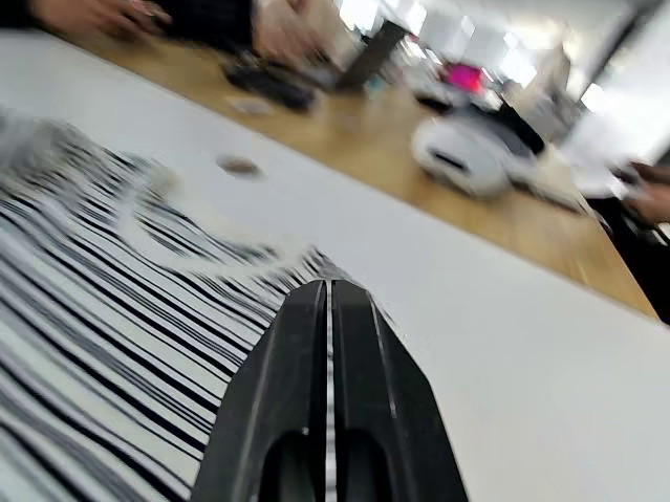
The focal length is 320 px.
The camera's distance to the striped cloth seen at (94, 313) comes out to 0.179 m.
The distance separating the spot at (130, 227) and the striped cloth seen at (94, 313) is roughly 0.088 m.
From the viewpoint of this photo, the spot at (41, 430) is 0.128 m away.
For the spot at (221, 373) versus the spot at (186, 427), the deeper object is the spot at (221, 373).
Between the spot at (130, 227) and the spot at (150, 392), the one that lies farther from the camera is the spot at (130, 227).
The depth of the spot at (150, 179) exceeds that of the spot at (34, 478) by 0.192 m.
